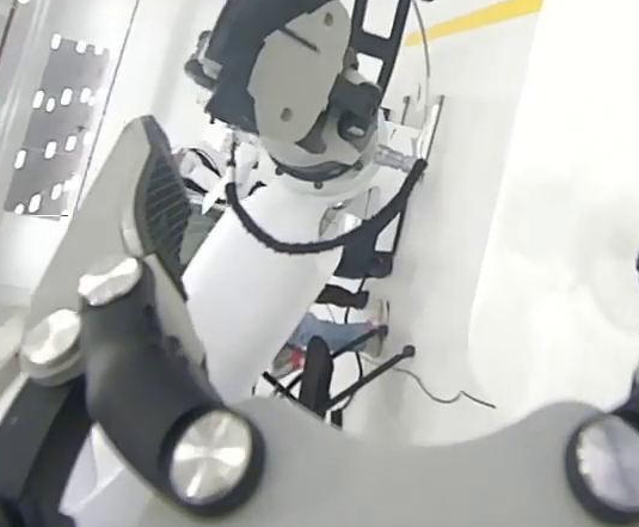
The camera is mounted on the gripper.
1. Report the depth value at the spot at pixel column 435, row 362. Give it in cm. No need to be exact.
241 centimeters
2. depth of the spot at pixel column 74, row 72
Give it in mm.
6827 millimeters
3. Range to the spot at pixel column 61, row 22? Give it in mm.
6687 millimeters
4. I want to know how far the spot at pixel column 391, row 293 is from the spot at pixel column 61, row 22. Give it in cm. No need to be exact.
598 centimeters
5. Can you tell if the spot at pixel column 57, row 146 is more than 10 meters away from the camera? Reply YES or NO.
NO
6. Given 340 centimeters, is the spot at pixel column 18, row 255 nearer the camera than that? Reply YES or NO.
NO
